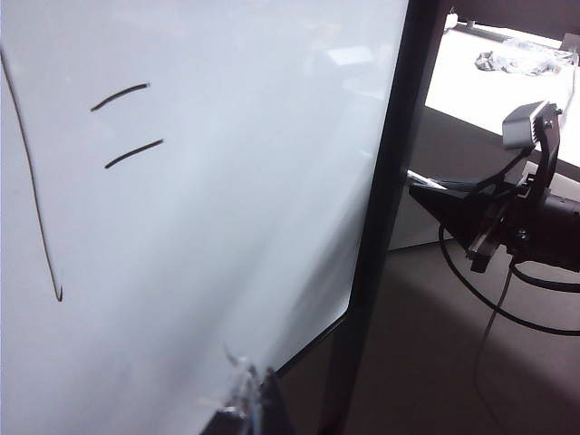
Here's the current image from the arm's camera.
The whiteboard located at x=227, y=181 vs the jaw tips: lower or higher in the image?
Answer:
Higher.
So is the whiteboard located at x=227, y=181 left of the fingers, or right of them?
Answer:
Left.
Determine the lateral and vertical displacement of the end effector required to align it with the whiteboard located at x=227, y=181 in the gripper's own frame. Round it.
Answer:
4 centimetres left / 2 centimetres down.
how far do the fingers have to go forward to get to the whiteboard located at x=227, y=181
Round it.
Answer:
16 centimetres.
